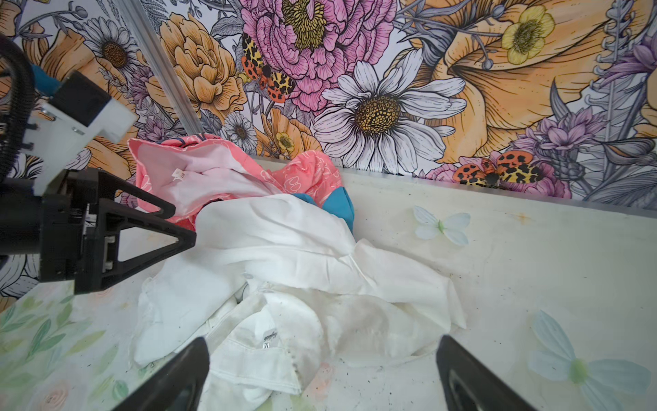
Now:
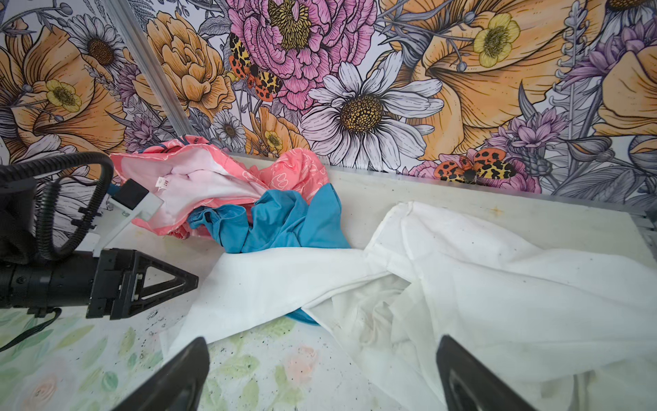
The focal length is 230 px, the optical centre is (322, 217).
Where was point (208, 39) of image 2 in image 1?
[221, 40]
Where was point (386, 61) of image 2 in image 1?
[405, 59]
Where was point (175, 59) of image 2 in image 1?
[188, 60]
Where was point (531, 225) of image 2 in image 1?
[563, 234]
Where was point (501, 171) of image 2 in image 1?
[527, 174]
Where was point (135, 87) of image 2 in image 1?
[148, 90]
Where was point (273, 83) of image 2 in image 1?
[286, 84]
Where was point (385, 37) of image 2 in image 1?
[405, 34]
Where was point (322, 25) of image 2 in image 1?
[338, 23]
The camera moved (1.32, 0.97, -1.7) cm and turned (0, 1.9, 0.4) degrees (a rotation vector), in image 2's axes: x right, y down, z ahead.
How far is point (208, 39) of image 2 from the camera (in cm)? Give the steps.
Same point in image 1: (221, 40)
Lens distortion: small, but non-square pixels can throw off triangulation
Depth by eye ≈ 57.3 cm
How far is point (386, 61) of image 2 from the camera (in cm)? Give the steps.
Same point in image 1: (405, 59)
Lens distortion: small, but non-square pixels can throw off triangulation
Depth by eye ≈ 44.9 cm
